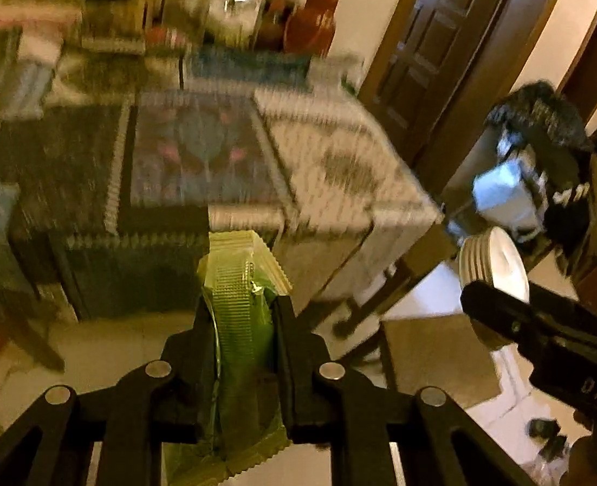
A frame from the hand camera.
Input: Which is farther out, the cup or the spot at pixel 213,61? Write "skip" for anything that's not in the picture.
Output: That would be the spot at pixel 213,61.
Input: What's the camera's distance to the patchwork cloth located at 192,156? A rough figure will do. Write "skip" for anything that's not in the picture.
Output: The depth is 386 mm.
